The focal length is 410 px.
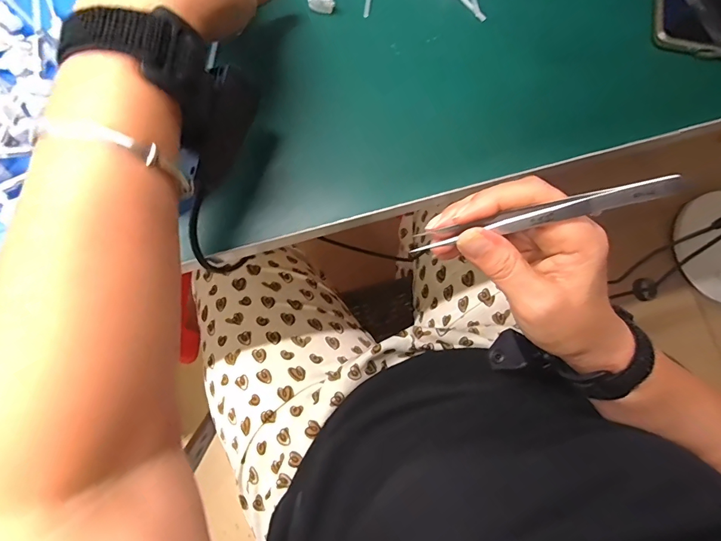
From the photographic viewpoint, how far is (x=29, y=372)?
0.126m

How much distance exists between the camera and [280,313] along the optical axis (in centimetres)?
49.8

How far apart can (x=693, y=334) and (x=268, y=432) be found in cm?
110.6

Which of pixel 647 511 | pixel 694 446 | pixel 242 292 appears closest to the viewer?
pixel 647 511

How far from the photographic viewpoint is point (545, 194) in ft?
0.700

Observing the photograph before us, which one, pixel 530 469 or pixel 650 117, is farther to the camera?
pixel 650 117

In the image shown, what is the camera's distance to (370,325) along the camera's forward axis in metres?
0.625

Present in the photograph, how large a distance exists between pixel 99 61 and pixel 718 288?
129.6 cm

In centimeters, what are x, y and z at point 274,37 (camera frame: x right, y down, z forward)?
(-6.7, -17.9, 31.1)

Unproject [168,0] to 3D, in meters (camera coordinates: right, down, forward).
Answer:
(-0.086, -0.120, 0.181)

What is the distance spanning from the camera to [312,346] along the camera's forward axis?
1.588 feet

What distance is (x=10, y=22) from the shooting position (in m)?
0.289

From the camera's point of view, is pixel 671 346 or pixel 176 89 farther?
pixel 671 346

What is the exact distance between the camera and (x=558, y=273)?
8.60 inches

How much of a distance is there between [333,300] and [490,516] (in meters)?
0.351

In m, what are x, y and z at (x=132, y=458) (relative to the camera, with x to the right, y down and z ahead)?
(-0.089, 0.073, 0.157)

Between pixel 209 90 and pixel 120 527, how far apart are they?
0.199 metres

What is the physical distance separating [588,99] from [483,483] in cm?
31.7

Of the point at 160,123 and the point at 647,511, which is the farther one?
the point at 647,511

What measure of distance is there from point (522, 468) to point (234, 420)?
329 mm

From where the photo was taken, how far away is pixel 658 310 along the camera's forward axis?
1.032m

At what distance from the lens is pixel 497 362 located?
0.317 metres

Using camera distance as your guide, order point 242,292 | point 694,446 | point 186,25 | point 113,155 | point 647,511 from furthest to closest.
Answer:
point 242,292
point 694,446
point 647,511
point 186,25
point 113,155
